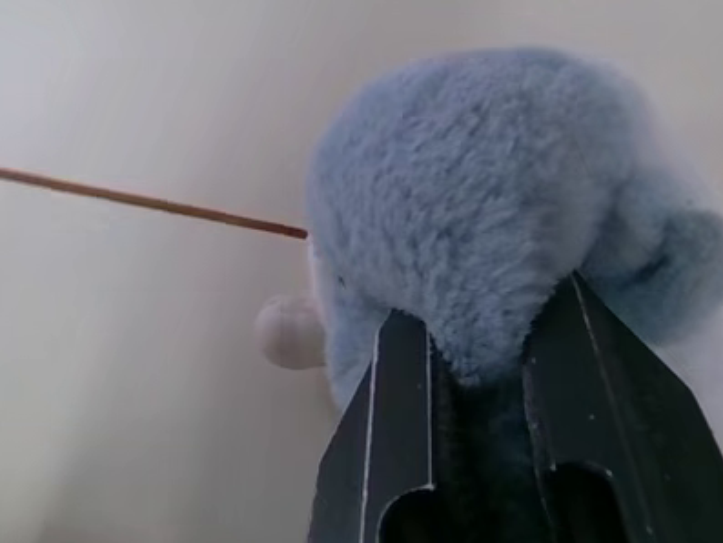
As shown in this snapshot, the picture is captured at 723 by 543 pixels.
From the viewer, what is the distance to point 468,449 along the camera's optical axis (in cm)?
7.5

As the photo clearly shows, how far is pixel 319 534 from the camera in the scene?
6.5cm

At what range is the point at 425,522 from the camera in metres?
0.065

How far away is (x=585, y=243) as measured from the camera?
0.083 meters

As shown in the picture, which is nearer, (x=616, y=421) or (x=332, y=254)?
(x=616, y=421)

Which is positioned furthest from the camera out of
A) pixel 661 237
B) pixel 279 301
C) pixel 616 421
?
pixel 279 301

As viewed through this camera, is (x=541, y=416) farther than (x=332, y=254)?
No

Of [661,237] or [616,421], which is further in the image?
[661,237]

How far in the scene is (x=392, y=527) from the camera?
64mm

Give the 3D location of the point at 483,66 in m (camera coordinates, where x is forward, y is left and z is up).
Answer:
(0.085, -0.015, 0.025)

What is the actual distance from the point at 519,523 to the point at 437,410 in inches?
0.65

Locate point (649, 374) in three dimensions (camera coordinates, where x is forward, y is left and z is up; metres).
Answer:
(0.068, -0.028, -0.010)

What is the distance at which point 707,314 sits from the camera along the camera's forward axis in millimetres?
96

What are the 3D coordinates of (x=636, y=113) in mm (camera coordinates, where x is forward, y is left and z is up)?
(88, -34, 20)

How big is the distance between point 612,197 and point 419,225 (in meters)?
0.024

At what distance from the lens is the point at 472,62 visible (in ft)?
0.284

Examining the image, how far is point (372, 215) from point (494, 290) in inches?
0.71

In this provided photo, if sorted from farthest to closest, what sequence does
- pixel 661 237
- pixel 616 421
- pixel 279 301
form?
pixel 279 301 > pixel 661 237 > pixel 616 421

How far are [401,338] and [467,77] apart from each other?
0.105ft

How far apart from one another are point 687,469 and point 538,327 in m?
0.020

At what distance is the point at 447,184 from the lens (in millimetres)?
81

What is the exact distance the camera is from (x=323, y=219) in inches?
3.58

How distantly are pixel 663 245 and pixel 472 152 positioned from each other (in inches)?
1.15
